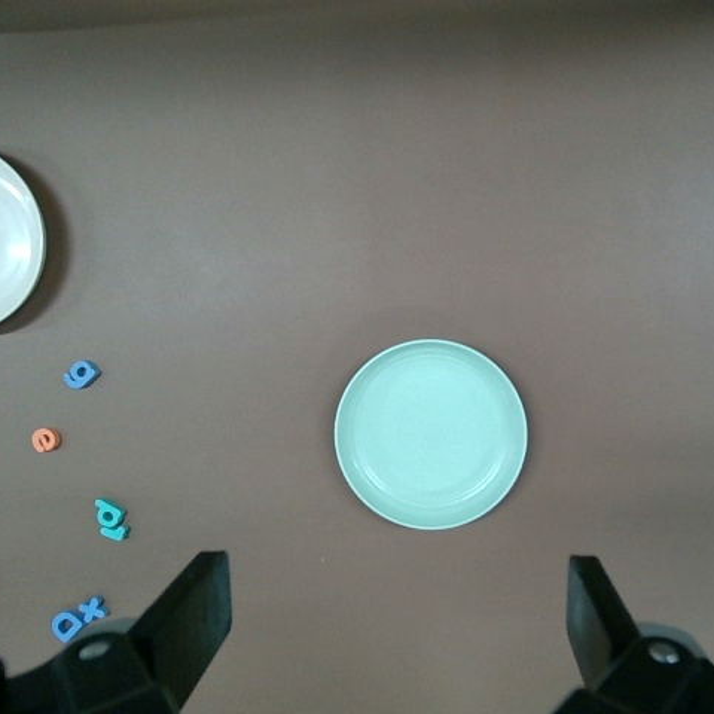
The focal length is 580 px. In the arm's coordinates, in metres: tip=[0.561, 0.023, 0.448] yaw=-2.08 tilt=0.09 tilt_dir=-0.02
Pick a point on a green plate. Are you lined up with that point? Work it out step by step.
Green plate: pixel (432, 435)
Going straight down, the gripper lands at: (445, 399)
Offset right in the image ≈ -0.016 m
Offset up in the image ≈ -0.037 m
Image right, in the arm's axes = (cos(yaw), sin(yaw)) = (cos(-2.08), sin(-2.08)) = (-0.487, -0.873)
Image up, in the arm's axes = (-sin(yaw), cos(yaw)) = (0.873, -0.487)
Move = offset right · image right + offset up · image up = -0.016 · (-0.487, -0.873) + (-0.037) · (0.873, -0.487) = (-0.025, 0.032) m
Goal = tip + move = (0.561, 0.023) + (-0.025, 0.032) = (0.536, 0.055) m
Length of the move = √((-0.025)² + 0.032²) = 0.041 m
Lined up (within 0.02 m)? 0.041 ≥ 0.02, so no
